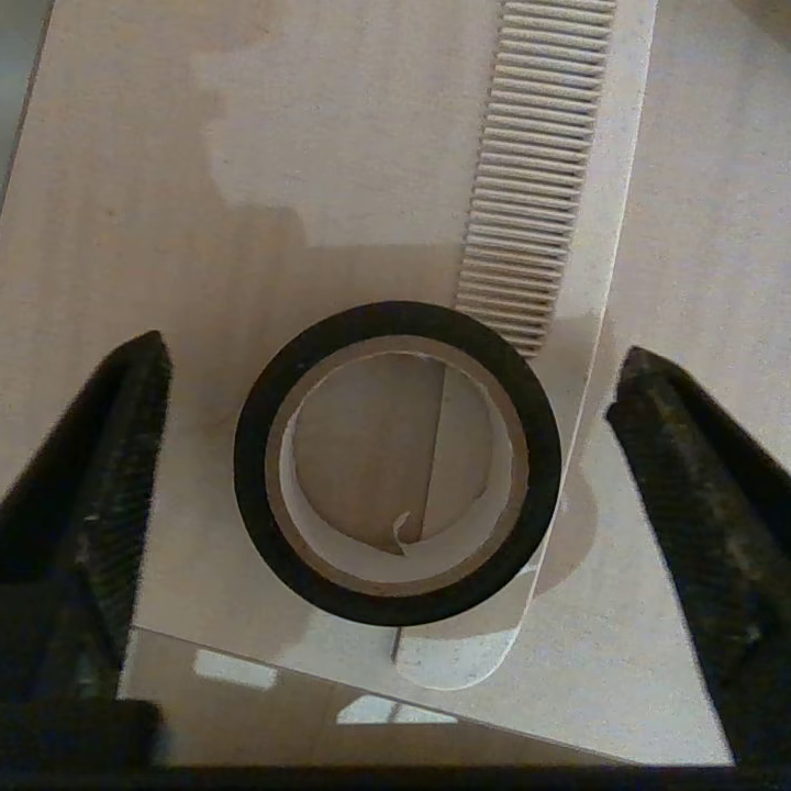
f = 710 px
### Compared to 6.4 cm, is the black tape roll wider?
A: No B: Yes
A

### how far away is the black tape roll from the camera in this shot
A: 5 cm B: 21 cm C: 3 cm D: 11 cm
D

